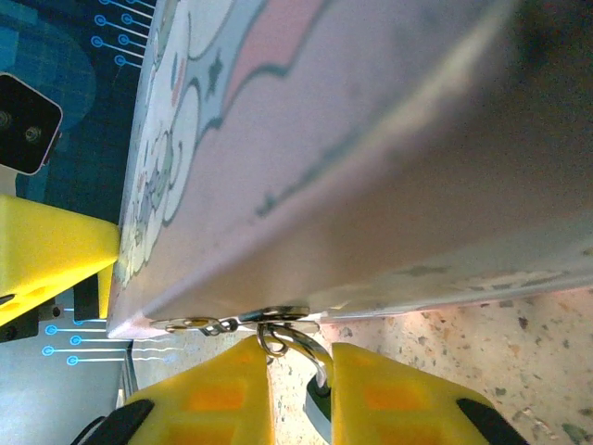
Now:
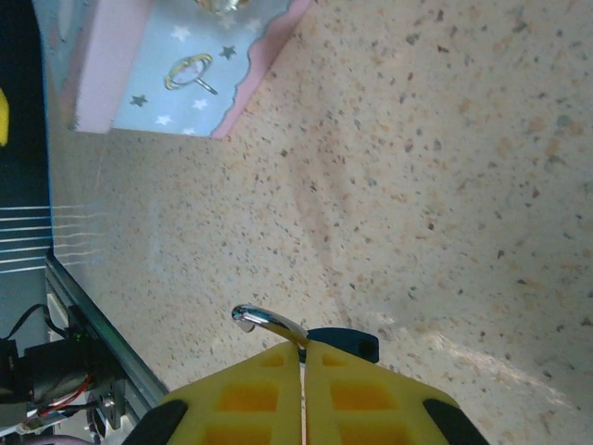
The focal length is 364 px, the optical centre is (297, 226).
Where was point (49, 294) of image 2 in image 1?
[120, 389]
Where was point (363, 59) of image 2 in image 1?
hidden
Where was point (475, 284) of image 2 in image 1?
out of view
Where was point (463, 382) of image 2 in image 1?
out of view
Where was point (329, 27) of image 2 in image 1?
[428, 319]
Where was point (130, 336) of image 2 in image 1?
out of view
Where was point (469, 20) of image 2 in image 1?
out of view
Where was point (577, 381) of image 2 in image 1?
out of view
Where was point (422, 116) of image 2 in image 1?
out of view
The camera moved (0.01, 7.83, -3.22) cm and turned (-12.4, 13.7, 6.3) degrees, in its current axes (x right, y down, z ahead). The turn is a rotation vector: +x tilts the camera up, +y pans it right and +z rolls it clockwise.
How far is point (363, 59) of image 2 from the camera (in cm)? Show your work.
In image 1: hidden, so can't triangulate
Depth ≈ 13.1 cm
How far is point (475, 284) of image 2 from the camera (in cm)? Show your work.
In image 1: out of view, so can't triangulate
Depth ≈ 10.8 cm
